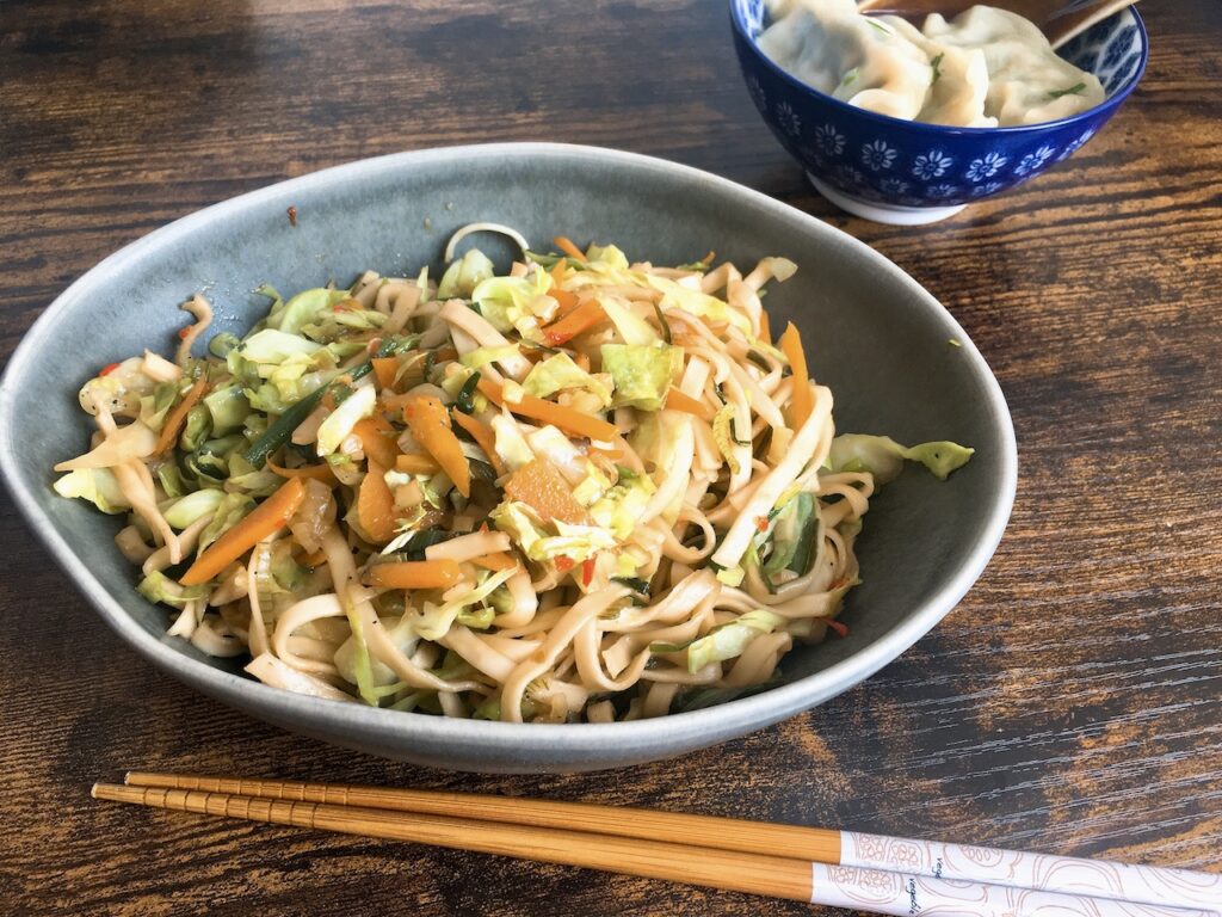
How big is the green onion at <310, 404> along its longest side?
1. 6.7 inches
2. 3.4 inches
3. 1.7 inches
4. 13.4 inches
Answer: 3.
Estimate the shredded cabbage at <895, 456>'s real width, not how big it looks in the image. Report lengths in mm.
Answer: 9 millimeters
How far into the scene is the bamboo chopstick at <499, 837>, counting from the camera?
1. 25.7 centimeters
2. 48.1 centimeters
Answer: 1.
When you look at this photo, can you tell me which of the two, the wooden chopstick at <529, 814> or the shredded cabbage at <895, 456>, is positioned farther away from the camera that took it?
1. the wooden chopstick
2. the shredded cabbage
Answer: 2.
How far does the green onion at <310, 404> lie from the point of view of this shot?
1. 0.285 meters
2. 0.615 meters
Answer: 1.
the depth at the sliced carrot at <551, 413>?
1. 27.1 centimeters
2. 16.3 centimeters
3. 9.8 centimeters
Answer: 1.
